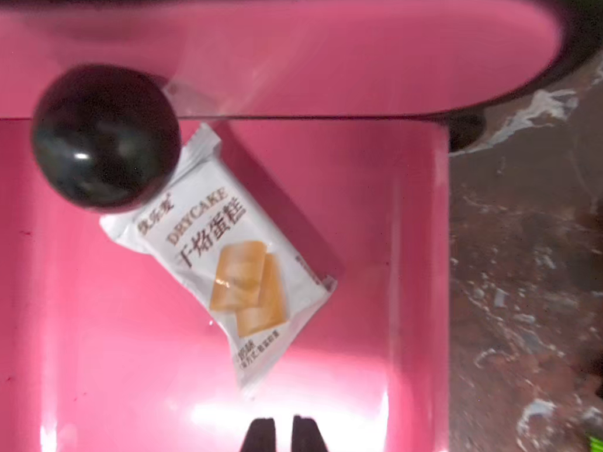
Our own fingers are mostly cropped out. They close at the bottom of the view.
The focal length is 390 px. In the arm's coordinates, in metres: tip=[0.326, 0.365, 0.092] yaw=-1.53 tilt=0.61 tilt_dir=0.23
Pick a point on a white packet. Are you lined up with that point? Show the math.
White packet: at (203, 227)
Where the gripper would land if lowered vertically: (283, 438)
Gap right in the image ~ -0.034 m
Gap up in the image ~ 0.051 m
Image right, in the arm's axes = (cos(yaw), sin(yaw)) = (cos(-1.53), sin(-1.53)) = (0.041, -0.999)
Image up, in the arm's axes = (-sin(yaw), cos(yaw)) = (0.999, 0.041)
Move = gap right * image right + gap up * image up = -0.034 * (0.041, -0.999) + 0.051 * (0.999, 0.041) = (0.050, 0.036) m
New position = tip + move = (0.326, 0.365) + (0.050, 0.036) = (0.376, 0.401) m
Distance to move = sqrt(0.050**2 + 0.036**2) = 0.062 m
Lined up (within 0.02 m)? 0.062 >= 0.02, so no
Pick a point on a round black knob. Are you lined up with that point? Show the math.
Round black knob: at (105, 120)
Where the gripper would land if lowered vertically: (283, 438)
Gap right in the image ~ -0.029 m
Gap up in the image ~ 0.063 m
Image right, in the arm's axes = (cos(yaw), sin(yaw)) = (cos(-1.53), sin(-1.53)) = (0.041, -0.999)
Image up, in the arm's axes = (-sin(yaw), cos(yaw)) = (0.999, 0.041)
Move = gap right * image right + gap up * image up = -0.029 * (0.041, -0.999) + 0.063 * (0.999, 0.041) = (0.062, 0.032) m
New position = tip + move = (0.326, 0.365) + (0.062, 0.032) = (0.388, 0.397) m
Distance to move = sqrt(0.062**2 + 0.032**2) = 0.070 m
Lined up (within 0.02 m)? 0.070 >= 0.02, so no
